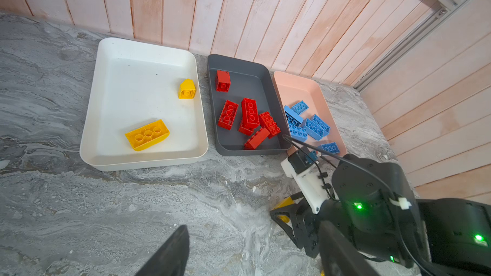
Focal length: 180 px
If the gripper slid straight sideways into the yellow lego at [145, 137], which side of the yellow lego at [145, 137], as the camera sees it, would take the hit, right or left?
right
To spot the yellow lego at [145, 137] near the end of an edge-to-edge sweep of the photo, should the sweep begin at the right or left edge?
right
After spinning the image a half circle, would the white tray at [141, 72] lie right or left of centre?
right
